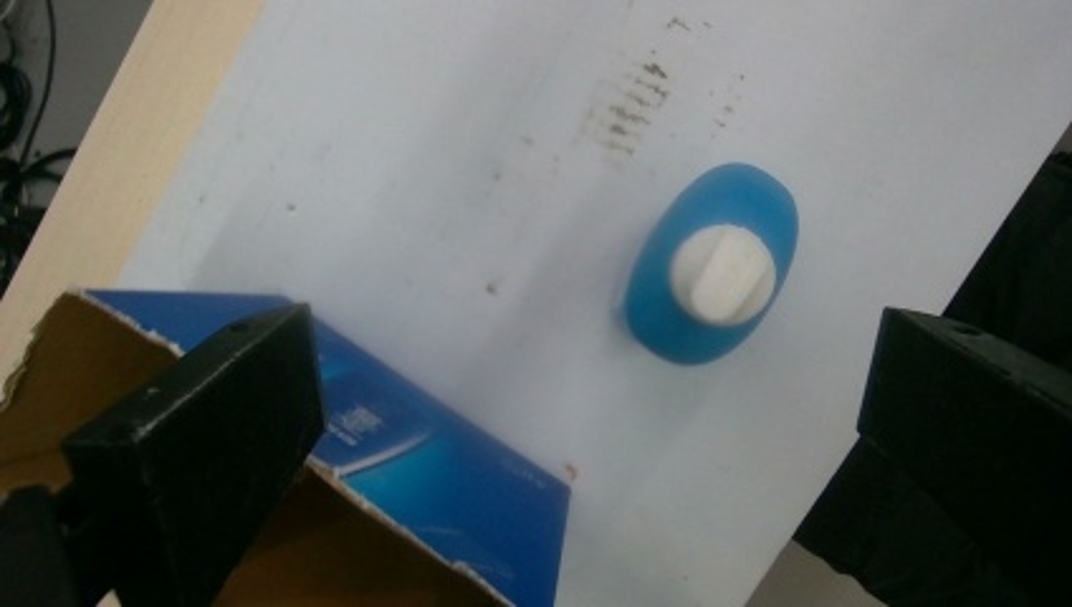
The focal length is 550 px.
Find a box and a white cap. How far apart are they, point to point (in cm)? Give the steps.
Box: pixel (418, 522), depth ≈ 23.4 cm
White cap: pixel (724, 271), depth ≈ 17.1 cm
Difference in the image plane ≈ 15.0 cm
Depth difference = 23.4 - 17.1 = 6.3 cm
Distance = √(difference in the image plane² + depth difference²) = √(15.0² + 6.3²) = 16.3 cm
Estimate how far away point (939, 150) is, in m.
0.344
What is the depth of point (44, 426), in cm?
26.3
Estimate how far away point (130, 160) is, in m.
0.405
